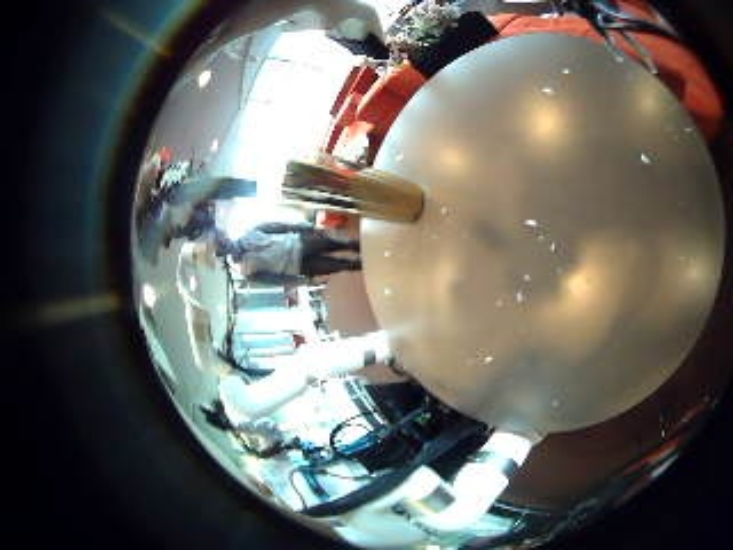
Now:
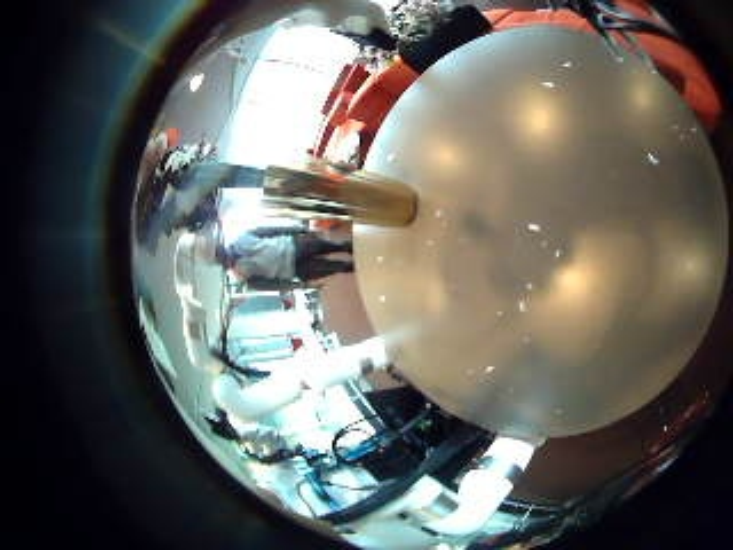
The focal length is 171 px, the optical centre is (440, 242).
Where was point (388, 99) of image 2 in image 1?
[397, 101]
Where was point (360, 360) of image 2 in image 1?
[364, 352]
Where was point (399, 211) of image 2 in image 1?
[407, 209]
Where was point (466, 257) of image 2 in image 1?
[471, 254]
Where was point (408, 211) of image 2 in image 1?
[416, 209]
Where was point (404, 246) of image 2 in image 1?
[411, 242]
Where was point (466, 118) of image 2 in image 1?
[474, 120]
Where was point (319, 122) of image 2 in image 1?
[328, 122]
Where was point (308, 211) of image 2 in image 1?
[319, 204]
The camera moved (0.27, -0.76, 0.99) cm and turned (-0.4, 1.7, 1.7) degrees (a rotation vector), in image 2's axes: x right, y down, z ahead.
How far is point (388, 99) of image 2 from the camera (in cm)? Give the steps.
In image 1: (397, 101)
Lens distortion: too large to triangulate
Estimated depth ~ 111.8 cm
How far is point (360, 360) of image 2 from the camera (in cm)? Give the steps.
In image 1: (364, 352)
Lens distortion: too large to triangulate
Estimated depth ~ 39.4 cm
